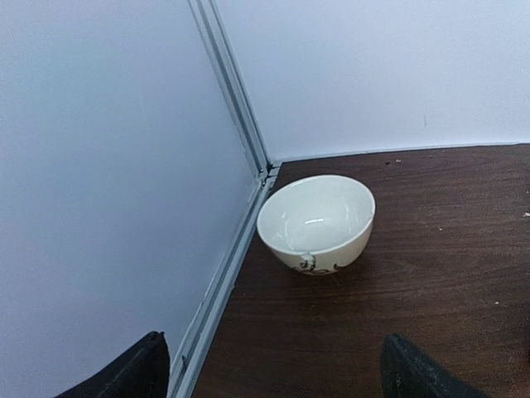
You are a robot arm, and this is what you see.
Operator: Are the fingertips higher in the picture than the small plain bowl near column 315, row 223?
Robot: no
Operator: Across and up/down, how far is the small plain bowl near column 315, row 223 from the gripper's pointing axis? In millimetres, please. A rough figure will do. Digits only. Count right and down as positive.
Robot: 44, 54
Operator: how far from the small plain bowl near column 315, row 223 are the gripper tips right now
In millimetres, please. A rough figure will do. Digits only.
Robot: 218
